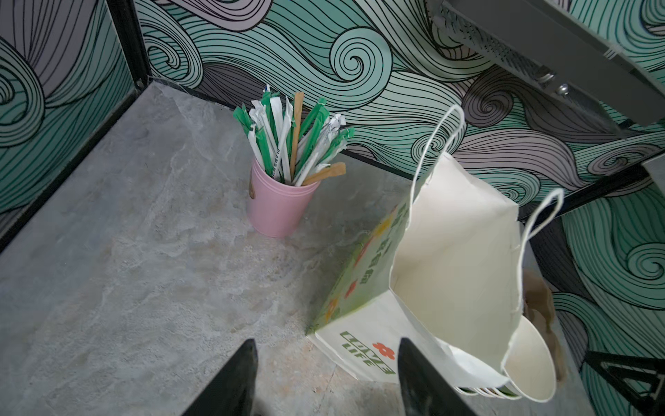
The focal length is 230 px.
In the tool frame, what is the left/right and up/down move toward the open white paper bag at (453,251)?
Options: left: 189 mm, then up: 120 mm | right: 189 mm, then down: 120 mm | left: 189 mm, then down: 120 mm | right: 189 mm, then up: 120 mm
right: 189 mm, then down: 120 mm
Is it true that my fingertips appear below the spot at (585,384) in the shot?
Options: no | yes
no
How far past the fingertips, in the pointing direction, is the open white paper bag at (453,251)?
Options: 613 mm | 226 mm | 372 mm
226 mm
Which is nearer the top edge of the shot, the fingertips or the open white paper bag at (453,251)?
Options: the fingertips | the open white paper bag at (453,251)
the open white paper bag at (453,251)
